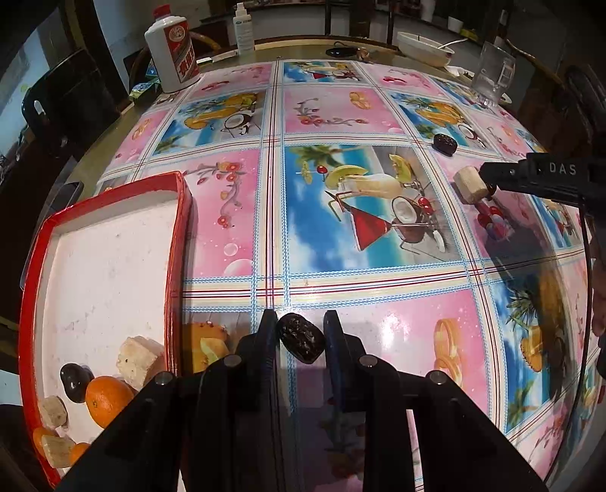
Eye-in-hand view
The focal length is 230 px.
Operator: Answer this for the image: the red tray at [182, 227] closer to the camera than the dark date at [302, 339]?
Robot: no
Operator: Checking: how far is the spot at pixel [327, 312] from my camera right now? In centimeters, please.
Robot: 11.7cm
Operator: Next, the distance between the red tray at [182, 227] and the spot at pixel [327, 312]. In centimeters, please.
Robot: 10.2cm
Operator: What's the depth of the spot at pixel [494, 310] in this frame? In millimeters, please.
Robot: 124mm
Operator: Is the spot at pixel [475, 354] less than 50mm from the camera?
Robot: no
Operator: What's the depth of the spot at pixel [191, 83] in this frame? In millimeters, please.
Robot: 297mm
